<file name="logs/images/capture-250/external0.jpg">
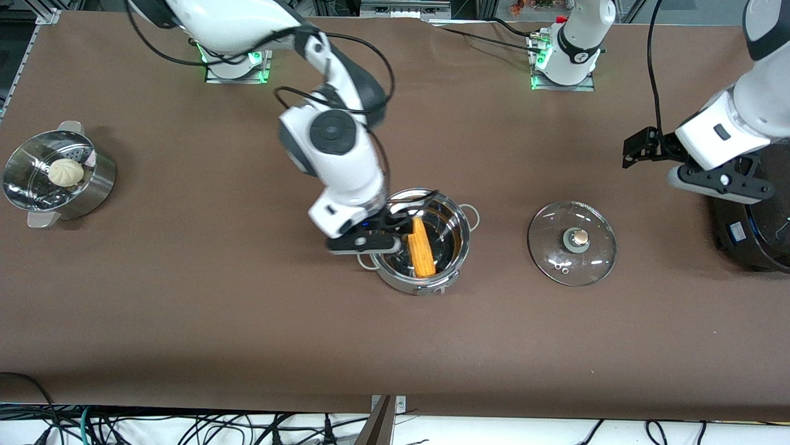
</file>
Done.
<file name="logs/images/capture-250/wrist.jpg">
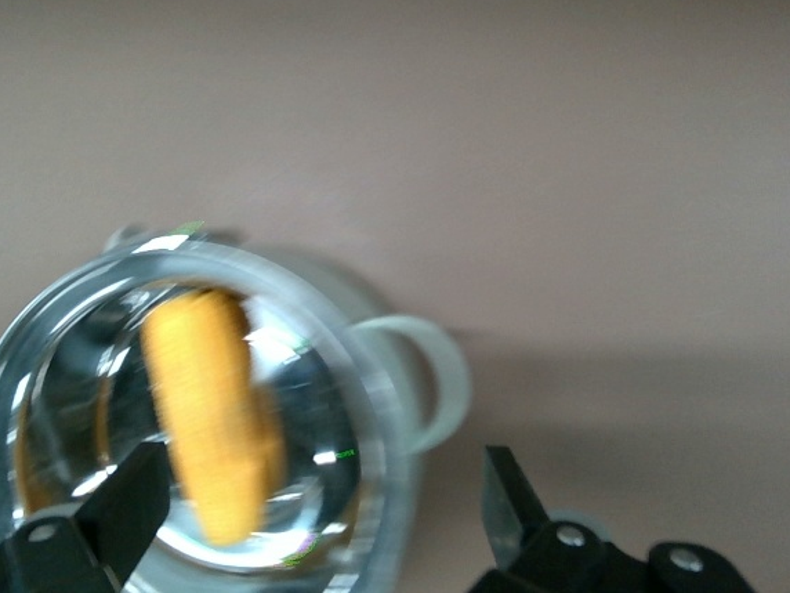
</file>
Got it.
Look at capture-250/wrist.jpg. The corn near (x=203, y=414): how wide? 6.0 cm
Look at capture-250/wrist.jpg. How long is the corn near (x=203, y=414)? 14.3 cm
